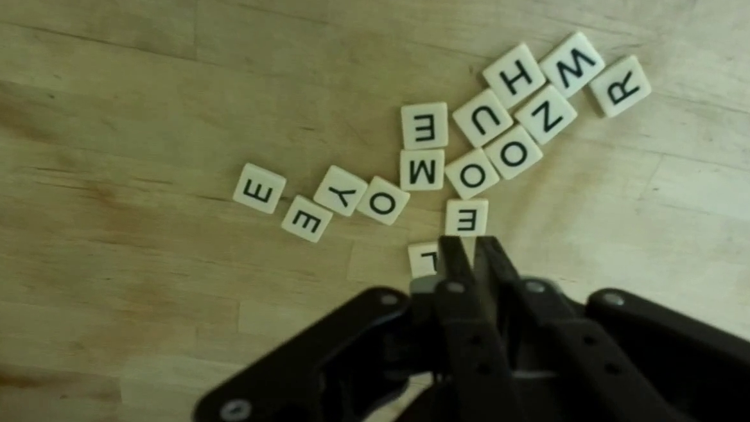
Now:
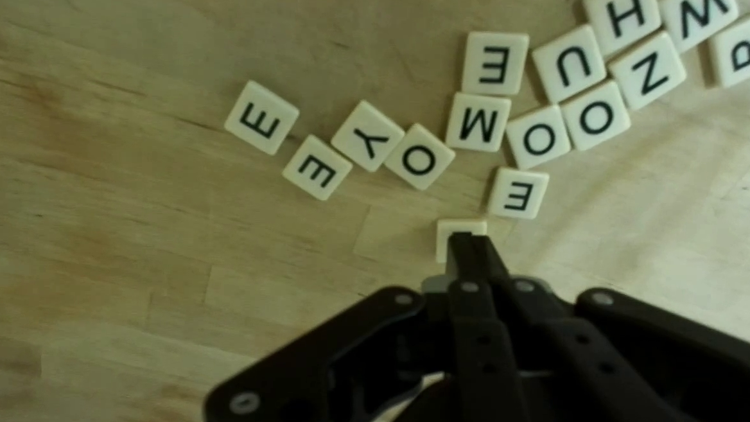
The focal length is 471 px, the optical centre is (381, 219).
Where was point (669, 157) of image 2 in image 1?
[583, 173]
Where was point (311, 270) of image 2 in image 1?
[316, 296]
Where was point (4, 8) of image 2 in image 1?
[71, 139]
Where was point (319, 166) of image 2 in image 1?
[307, 217]
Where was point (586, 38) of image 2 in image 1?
[490, 99]
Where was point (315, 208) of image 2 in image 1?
[311, 248]
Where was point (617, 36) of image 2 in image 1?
[513, 94]
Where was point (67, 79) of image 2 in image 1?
[118, 180]
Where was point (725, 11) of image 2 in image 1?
[593, 64]
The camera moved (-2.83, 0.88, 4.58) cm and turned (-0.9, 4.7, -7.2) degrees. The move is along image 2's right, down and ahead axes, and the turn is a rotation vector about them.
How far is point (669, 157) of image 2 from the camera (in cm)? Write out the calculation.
Match in image 1: (583, 173)
Lens distortion: small
Without the rotation = (583, 173) rotated by (0.9, -4.7, 7.2) degrees = (543, 190)
Disparity in x = 543 - 669 = -126 px
Pixels from centre = 543 - 381 = 162 px
Depth = (focal length · move right - pixels from centre · move ahead) / disparity = (471 · (-2.83) - 162 · 4.58) / (-126) = (-1332.93 - 741.96) / (-126) = -2074.89 / (-126) = 16.5 cm
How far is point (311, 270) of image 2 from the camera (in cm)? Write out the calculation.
Match in image 1: (316, 296)
Lens distortion: small
Without the rotation = (316, 296) rotated by (0.9, -4.7, 7.2) degrees = (268, 278)
Disparity in x = 268 - 311 = -43 px
Pixels from centre = 268 - 381 = -113 px
Depth = (focal length · move right - pixels from centre · move ahead) / disparity = (471 · (-2.83) - (-113) · 4.58) / (-43) = (-1332.93 - (-517.54)) / (-43) = -815.39 / (-43) = 19.0 cm
